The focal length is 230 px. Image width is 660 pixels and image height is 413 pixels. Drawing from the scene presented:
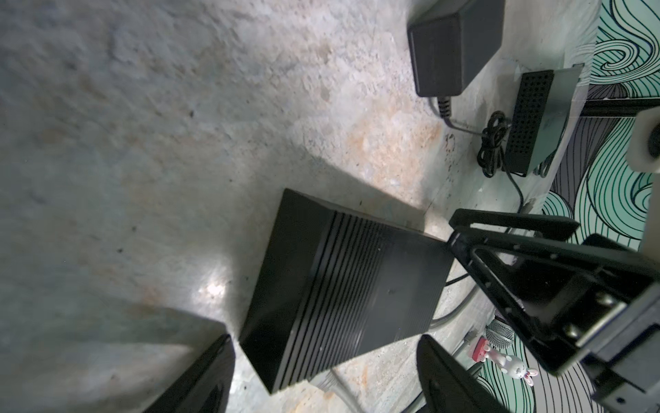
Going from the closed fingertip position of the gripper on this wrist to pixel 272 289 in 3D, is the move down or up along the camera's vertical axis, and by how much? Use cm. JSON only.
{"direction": "up", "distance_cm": 2.3}

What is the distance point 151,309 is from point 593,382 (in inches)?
8.15

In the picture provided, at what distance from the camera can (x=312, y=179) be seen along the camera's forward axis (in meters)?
0.103

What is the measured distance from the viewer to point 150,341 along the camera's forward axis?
77 millimetres

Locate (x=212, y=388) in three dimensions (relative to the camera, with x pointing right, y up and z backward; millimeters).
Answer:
(-37, -54, -76)

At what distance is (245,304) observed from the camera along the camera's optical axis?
98 mm

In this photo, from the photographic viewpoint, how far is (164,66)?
6.2 cm

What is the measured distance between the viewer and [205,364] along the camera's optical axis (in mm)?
75

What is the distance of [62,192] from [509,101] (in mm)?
330

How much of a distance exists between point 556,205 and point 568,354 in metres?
0.764

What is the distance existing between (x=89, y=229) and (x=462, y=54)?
0.503 ft

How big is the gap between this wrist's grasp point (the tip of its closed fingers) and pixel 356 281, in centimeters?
2.8

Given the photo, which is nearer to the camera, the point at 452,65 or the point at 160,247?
the point at 160,247

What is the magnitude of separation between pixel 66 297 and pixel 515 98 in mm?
360

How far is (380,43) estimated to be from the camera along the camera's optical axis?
4.23 inches

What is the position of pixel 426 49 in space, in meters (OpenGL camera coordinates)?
(0.051, 0.076, -0.116)

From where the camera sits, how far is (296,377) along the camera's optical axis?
8.7 cm

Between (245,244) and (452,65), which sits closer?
(245,244)

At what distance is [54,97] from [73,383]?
73 millimetres

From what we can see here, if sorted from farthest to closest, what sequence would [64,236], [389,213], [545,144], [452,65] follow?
[545,144] → [389,213] → [452,65] → [64,236]

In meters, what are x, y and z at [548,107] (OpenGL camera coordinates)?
(0.238, 0.105, -0.245)

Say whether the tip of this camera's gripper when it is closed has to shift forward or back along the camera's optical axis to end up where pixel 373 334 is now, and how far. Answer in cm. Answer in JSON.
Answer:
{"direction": "forward", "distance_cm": 2.4}

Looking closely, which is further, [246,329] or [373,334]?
[373,334]

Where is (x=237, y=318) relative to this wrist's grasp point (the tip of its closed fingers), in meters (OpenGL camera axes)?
(-0.036, 0.009, -0.003)

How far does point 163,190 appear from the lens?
69 mm

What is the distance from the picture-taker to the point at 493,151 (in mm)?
213

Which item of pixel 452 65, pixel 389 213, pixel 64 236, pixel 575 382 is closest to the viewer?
pixel 64 236
